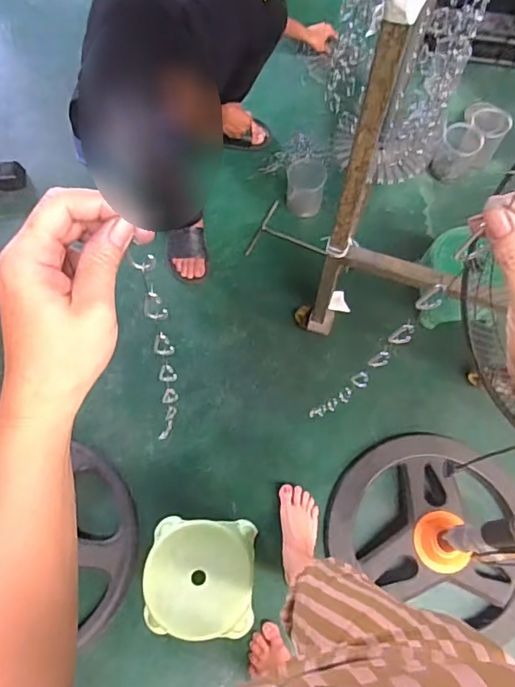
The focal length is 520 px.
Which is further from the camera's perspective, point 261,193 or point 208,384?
point 261,193

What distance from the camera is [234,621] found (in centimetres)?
101.3

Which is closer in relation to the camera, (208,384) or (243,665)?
(243,665)

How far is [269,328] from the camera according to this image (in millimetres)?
1340

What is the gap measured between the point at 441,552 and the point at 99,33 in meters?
1.305

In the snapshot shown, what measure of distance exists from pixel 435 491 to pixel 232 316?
0.649 meters

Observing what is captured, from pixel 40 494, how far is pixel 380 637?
0.419 meters

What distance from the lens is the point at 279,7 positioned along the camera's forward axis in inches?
44.48

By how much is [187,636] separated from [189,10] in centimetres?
123.9

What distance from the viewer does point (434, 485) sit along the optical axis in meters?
1.199

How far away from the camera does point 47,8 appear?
175.0 centimetres

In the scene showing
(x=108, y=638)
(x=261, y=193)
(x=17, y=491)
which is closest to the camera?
(x=17, y=491)

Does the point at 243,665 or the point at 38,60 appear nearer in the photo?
the point at 243,665

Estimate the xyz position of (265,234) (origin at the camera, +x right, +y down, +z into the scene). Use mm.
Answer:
(23, -300, 1438)

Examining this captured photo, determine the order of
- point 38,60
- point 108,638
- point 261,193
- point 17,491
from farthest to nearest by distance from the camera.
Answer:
point 38,60 > point 261,193 > point 108,638 > point 17,491

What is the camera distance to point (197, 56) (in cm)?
111.3

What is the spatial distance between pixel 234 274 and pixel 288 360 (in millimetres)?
289

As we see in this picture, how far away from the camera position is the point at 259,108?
163.0cm

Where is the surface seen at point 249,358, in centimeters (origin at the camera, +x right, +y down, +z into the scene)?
(-2.1, 3.8, 133.0)

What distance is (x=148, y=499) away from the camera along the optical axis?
4.039 ft

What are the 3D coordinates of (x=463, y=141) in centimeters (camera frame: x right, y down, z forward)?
(56.6, -55.5, 143.7)

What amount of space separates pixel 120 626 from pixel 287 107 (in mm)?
1483

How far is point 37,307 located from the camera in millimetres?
256
